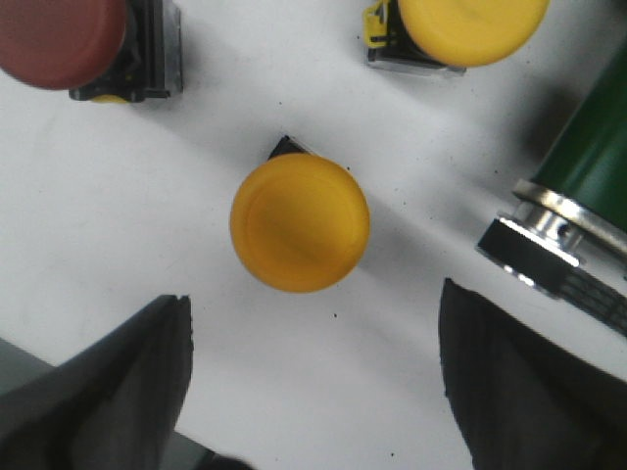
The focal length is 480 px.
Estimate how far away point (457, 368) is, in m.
0.12
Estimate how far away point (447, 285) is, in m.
0.13
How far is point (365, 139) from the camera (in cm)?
19.9
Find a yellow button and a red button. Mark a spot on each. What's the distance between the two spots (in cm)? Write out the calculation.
Yellow button: pixel (299, 212), depth ~ 12.8 cm
Red button: pixel (60, 44), depth ~ 12.1 cm
Difference in the image plane ~ 7.3 cm
Depth difference = 12.8 - 12.1 = 0.7 cm
Total distance = sqrt(difference in the image plane**2 + depth difference**2) = sqrt(7.3**2 + 0.7**2) = 7.3 cm
